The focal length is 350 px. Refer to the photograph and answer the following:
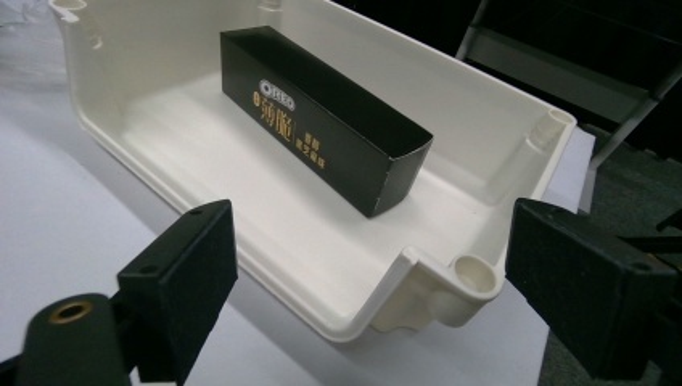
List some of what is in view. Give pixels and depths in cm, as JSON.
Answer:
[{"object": "box", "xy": [322, 121], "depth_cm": 23.5}]

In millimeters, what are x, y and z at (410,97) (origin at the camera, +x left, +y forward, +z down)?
(-62, 304, -84)

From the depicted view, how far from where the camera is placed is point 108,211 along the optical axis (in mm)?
212

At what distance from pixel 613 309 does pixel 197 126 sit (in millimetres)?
283

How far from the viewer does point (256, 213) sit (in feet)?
0.759

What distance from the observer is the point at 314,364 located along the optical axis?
17.4 cm

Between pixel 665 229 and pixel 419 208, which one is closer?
pixel 419 208

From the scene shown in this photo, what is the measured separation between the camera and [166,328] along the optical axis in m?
0.063

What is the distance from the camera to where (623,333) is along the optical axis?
65mm

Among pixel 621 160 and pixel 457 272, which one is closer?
pixel 457 272

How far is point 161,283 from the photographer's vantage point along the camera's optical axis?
0.061 m

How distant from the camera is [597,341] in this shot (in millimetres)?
68

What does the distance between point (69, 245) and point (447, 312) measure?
201 millimetres

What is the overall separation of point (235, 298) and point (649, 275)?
0.575ft

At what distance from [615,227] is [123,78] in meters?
1.830

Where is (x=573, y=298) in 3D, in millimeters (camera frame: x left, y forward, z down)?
(-50, 74, 22)

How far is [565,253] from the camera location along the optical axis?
0.248 ft
